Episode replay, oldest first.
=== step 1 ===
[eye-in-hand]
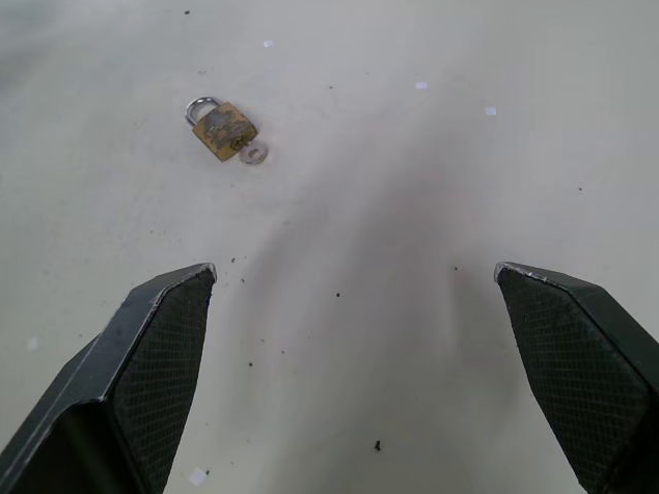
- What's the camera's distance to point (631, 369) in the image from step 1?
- 2.4 in
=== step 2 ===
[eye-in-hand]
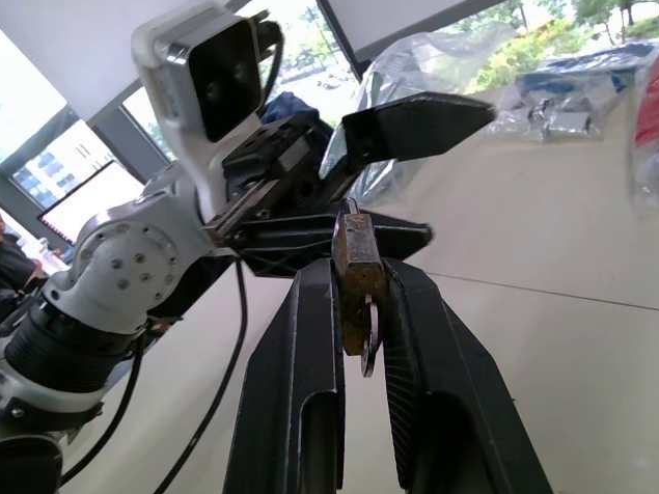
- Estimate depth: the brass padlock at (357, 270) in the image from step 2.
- 3.3 in
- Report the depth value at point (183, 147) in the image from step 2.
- 6.6 in
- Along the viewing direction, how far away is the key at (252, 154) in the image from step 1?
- 6.8 in
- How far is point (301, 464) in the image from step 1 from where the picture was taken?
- 4.5 in
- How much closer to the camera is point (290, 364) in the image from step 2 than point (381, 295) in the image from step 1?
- 2.8 in
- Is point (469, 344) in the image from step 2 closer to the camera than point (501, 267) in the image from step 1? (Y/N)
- Y
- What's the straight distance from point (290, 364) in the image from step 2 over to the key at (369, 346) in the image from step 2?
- 0.9 in
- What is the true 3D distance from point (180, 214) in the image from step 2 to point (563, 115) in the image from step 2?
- 16.5 in
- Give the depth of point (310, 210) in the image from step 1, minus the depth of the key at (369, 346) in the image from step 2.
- 3.0 in
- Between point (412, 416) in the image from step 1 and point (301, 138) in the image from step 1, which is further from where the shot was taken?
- Point (301, 138) in the image from step 1
